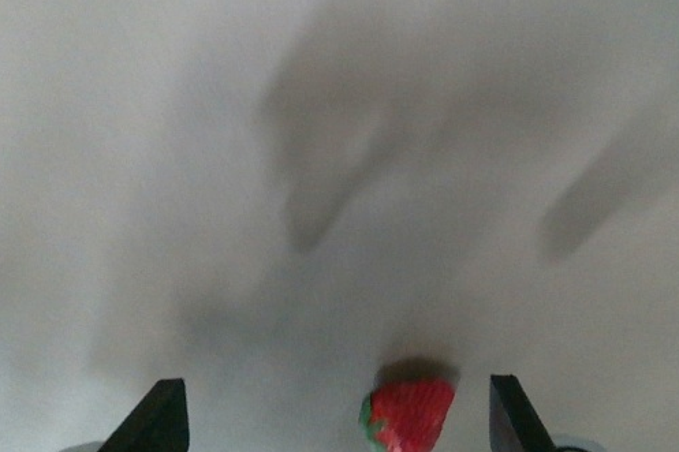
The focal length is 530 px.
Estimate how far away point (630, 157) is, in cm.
16.5
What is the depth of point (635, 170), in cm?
16.6
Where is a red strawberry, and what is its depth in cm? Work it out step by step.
Pixel: (405, 413)
Opposite edges: (366, 400), (440, 428)
Apparent size = √((440 − 366)² + (428 − 400)²) = 79 px
Physical size ≈ 3.0 cm
Depth = focal length × physical size / apparent size = 530 × 3.0 / 79 = 20.1 cm
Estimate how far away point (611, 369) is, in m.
0.20
